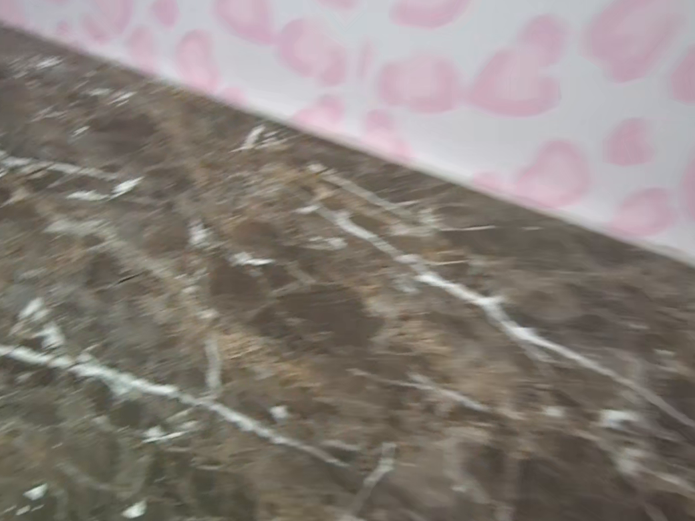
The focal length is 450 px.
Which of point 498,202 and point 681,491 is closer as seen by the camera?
point 681,491

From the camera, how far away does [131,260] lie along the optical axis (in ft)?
1.020

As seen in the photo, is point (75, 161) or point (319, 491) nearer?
point (319, 491)

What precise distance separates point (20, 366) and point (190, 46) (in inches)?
14.98

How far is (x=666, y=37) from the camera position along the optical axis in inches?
14.38

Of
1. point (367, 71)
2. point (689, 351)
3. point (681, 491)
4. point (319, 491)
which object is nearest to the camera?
point (319, 491)

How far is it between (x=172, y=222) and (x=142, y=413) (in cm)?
15.5

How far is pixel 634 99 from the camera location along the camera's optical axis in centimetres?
39.2

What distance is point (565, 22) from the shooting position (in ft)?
1.244

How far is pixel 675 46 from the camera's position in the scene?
367mm

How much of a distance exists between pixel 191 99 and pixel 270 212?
7.39 inches

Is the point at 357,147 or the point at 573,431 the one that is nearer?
the point at 573,431

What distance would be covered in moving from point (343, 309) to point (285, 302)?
0.131 ft

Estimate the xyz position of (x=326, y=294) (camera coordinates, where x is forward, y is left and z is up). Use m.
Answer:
(0.319, 0.017, -0.023)

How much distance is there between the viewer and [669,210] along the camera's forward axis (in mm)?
425

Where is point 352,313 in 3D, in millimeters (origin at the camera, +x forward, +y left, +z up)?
(312, -1, -35)

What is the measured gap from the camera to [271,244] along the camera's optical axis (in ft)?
1.131

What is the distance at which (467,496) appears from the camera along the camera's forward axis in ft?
0.790

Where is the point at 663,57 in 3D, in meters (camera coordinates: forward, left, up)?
(0.372, -0.217, 0.132)

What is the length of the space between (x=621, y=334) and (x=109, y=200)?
39.4 centimetres

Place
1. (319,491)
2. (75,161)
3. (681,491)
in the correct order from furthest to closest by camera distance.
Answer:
(75,161) → (681,491) → (319,491)

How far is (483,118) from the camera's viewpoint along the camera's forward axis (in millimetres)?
436

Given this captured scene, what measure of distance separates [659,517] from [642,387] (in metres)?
0.080
